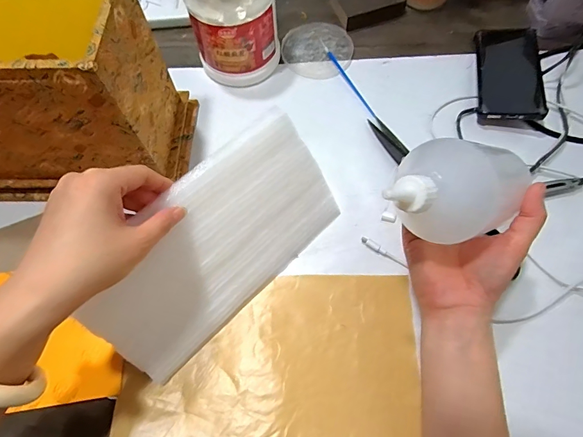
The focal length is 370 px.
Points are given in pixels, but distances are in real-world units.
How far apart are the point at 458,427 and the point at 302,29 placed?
53.9 centimetres

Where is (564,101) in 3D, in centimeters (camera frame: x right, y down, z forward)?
(36.1, -15.5, 49.8)

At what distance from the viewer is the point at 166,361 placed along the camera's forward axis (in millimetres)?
370

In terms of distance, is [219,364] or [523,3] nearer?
[219,364]

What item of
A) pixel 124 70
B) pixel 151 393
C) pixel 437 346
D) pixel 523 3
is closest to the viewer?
pixel 437 346

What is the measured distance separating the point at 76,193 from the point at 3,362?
0.373 ft

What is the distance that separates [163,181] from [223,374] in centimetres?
20.1

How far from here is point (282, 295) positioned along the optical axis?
41.1 centimetres

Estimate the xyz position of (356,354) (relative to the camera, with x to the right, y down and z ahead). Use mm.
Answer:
(67, 140, 385)

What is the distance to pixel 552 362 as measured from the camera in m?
0.372

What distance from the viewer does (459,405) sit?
0.285 meters

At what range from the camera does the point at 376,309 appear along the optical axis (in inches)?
15.67

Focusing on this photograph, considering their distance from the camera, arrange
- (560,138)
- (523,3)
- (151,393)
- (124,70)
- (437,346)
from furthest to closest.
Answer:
(523,3) → (560,138) → (151,393) → (124,70) → (437,346)

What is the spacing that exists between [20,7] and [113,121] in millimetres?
170

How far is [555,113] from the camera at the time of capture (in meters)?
0.494

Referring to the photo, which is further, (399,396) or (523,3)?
(523,3)

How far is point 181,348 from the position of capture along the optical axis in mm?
375

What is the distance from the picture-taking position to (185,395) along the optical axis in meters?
0.369

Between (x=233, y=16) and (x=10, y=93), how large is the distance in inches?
10.25

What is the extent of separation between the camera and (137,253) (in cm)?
27.7

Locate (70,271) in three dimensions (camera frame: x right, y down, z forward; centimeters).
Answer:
(-14.3, 3.4, 24.1)

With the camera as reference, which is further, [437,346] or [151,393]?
[151,393]

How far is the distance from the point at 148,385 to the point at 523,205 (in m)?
0.384
